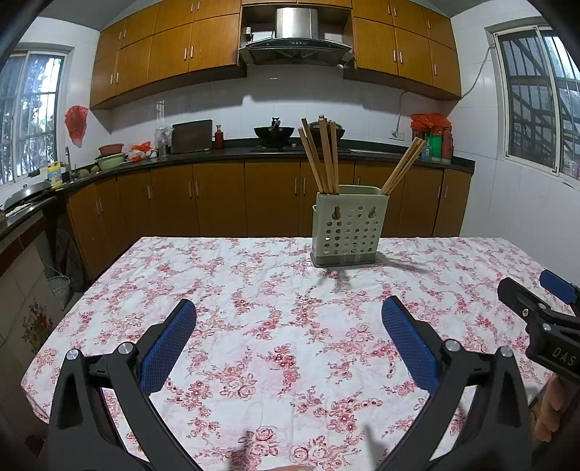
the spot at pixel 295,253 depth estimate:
47.4 cm
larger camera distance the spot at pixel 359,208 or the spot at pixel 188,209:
the spot at pixel 188,209
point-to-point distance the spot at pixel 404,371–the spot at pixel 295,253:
32.3 cm
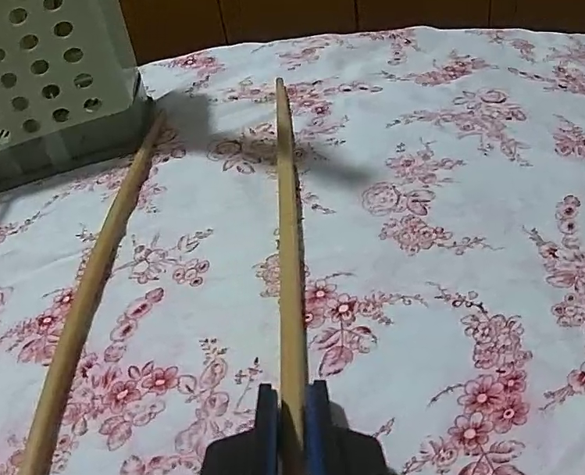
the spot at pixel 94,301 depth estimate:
16.8 cm
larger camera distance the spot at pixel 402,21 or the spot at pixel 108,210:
the spot at pixel 402,21
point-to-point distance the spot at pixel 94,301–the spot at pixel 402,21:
138.6 cm
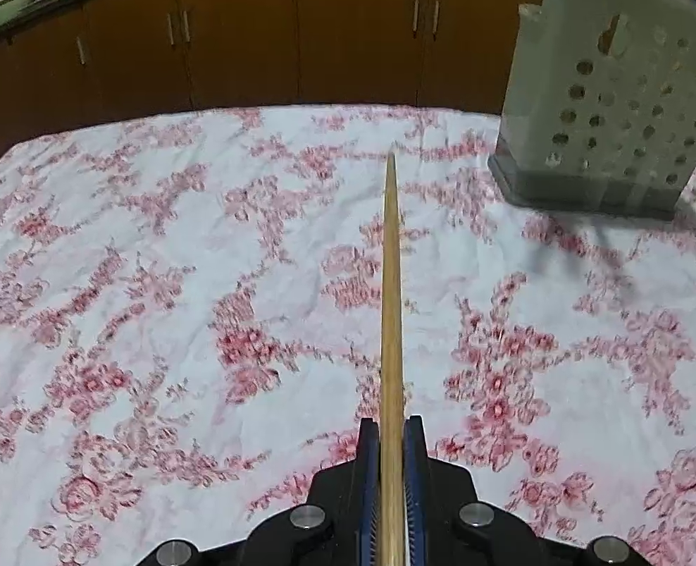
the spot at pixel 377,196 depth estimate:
23.6 cm
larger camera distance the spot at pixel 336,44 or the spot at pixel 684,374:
the spot at pixel 336,44
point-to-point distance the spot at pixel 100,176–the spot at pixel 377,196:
19.8 cm
